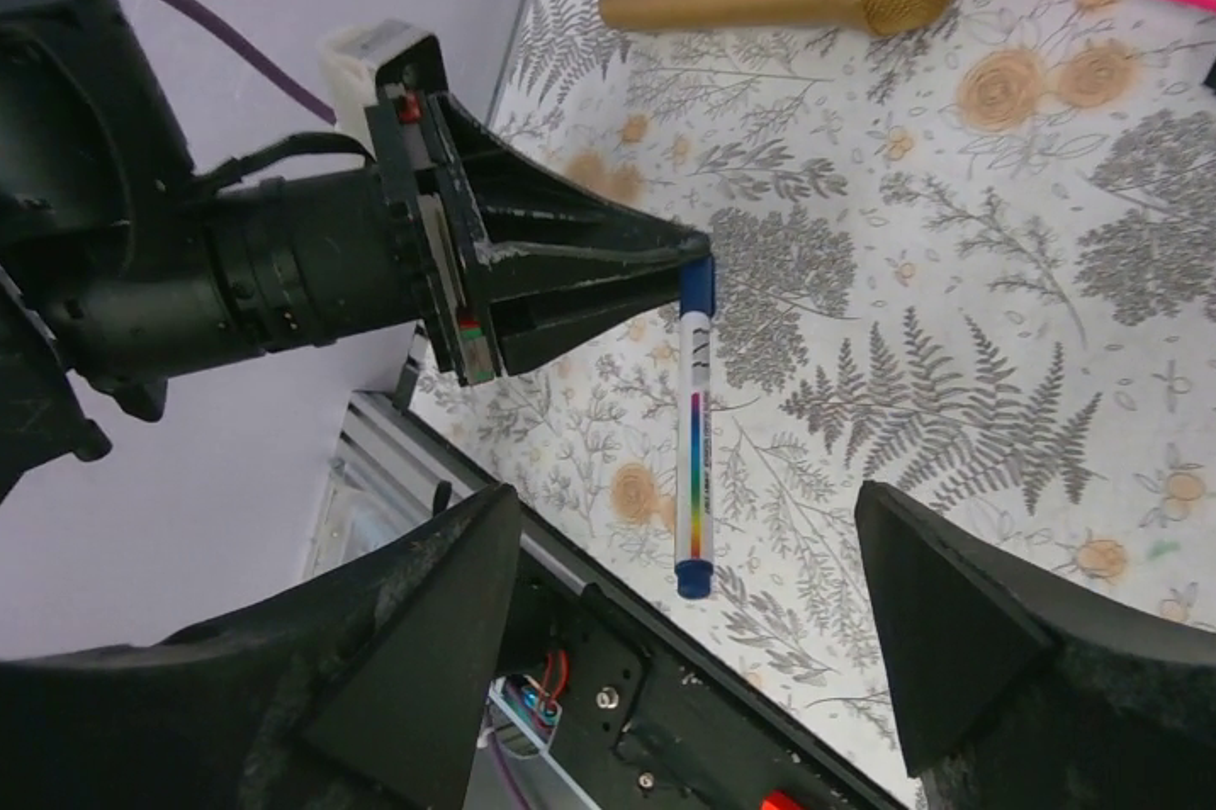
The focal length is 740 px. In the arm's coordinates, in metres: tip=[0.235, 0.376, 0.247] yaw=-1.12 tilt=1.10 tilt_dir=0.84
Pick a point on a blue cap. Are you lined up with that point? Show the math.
Blue cap: pixel (692, 571)
Spot straight below the gripper: (1004, 487)
Error right in the image: about -0.026 m
Error up in the image: about -0.020 m
Image right, in the arm's axes = (cos(yaw), sin(yaw)) = (cos(-1.12), sin(-1.12)) = (0.436, -0.900)
Image up, in the arm's axes = (-sin(yaw), cos(yaw)) = (0.900, 0.436)
Move = error right * image right + error up * image up = -0.026 * (0.436, -0.900) + (-0.020) * (0.900, 0.436) = (-0.029, 0.015) m
Goal = tip + move = (0.235, 0.376) + (-0.029, 0.015) = (0.206, 0.391) m
Length of the move = sqrt((-0.029)^2 + 0.015^2) = 0.033 m
Lined up (within 0.02 m)? 0.033 >= 0.02, so no
